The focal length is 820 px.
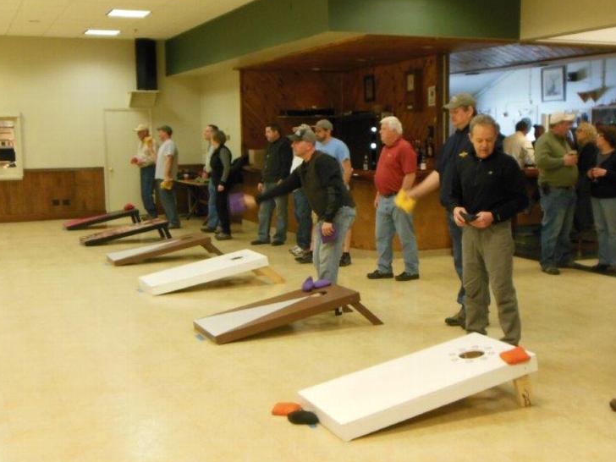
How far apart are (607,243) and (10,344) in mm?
5581

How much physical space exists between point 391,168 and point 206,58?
590 centimetres

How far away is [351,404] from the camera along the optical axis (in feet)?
13.2

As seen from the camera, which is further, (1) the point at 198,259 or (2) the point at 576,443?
(1) the point at 198,259

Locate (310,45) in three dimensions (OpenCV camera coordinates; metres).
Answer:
(0.04, -2.18, 9.66)

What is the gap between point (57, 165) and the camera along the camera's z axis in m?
14.7

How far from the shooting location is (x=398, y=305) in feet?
22.1

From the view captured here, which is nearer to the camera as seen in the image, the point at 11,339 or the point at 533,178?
the point at 11,339

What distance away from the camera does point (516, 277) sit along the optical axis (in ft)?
25.7

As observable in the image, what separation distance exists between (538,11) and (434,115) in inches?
83.1

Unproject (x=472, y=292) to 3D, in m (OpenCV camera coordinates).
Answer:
(1.06, 0.39, 5.21)

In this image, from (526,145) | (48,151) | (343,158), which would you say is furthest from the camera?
(48,151)

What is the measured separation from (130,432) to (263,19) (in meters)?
7.12

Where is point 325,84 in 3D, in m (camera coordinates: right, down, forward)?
(0.28, -2.38, 13.31)

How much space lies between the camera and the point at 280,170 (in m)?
10.2

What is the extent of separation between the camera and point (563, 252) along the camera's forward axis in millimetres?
8301

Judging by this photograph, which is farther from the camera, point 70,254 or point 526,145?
point 526,145

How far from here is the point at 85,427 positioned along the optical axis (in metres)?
4.14

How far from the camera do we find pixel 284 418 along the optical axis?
417 cm

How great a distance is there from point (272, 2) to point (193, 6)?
159 cm

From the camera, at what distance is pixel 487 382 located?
13.3 ft

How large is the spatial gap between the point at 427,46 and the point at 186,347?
5571mm

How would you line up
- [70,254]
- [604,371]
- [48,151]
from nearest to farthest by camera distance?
[604,371] → [70,254] → [48,151]
